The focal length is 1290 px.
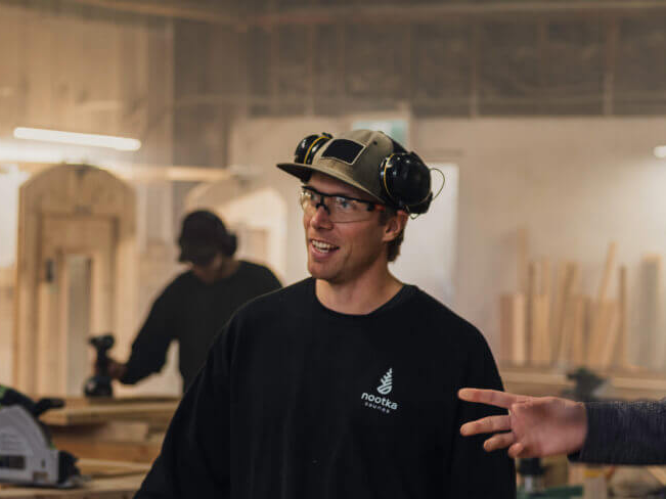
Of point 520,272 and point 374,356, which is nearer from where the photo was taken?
point 374,356

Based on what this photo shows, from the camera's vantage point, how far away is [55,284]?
954 centimetres

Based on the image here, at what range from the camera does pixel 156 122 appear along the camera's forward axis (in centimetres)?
1054

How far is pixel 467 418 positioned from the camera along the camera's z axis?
8.67ft

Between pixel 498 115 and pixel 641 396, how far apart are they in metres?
2.48

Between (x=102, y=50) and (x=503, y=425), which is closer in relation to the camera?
(x=503, y=425)

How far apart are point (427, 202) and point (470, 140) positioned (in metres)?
7.30

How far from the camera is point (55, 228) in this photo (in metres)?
9.47

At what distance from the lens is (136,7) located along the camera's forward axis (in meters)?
10.4

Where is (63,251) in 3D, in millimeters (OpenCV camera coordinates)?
(-1993, 12, 9563)

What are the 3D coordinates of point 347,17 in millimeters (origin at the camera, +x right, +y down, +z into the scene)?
(118, -1901, 10556)

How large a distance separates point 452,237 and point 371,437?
24.8 feet

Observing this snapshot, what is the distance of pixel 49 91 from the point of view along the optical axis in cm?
980

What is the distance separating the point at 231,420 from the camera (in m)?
2.69

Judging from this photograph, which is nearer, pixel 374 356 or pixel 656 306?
pixel 374 356

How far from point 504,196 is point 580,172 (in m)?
0.61

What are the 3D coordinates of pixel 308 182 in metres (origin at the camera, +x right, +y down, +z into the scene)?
(-0.05, -0.15, 2.88)

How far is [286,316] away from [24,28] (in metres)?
7.50

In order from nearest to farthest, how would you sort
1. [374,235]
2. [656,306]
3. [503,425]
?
[503,425], [374,235], [656,306]

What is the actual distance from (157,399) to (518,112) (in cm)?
500

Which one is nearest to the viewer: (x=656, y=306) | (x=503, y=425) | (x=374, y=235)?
(x=503, y=425)

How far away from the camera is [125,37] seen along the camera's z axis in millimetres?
10362

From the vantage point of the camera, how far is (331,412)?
262 cm
